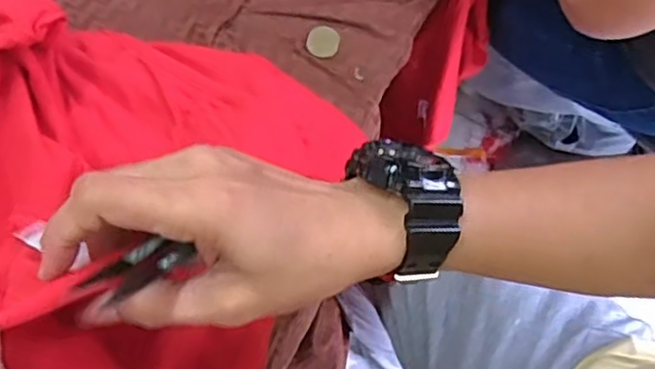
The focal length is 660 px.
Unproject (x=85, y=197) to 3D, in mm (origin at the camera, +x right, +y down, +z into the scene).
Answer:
(-91, 5, 250)

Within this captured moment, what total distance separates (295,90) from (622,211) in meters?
0.258

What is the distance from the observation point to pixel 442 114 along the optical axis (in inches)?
30.40

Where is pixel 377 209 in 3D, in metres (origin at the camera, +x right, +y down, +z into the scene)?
(0.023, 0.011, 0.303)

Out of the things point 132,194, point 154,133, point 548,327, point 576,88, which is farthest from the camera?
point 576,88

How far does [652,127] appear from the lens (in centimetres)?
71.3

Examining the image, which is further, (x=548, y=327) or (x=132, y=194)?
(x=548, y=327)

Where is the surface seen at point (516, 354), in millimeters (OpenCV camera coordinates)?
(149, 134, 525)

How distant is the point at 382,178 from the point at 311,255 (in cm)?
5.1

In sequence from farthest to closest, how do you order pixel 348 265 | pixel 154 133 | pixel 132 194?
pixel 154 133
pixel 348 265
pixel 132 194

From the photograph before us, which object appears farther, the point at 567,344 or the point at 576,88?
the point at 576,88

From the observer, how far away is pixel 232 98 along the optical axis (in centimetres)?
48.4

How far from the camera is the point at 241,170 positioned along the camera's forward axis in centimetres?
27.9

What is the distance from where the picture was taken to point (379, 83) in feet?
1.789

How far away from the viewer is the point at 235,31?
54.8 cm

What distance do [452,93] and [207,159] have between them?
0.530 meters

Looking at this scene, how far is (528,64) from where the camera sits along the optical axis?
80.2 centimetres

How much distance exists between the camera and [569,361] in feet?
1.662

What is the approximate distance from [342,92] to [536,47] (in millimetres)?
341

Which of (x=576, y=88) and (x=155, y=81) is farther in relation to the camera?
(x=576, y=88)

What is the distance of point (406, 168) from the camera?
0.302 meters

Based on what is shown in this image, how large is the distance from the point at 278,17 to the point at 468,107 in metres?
0.790

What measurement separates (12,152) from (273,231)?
264mm
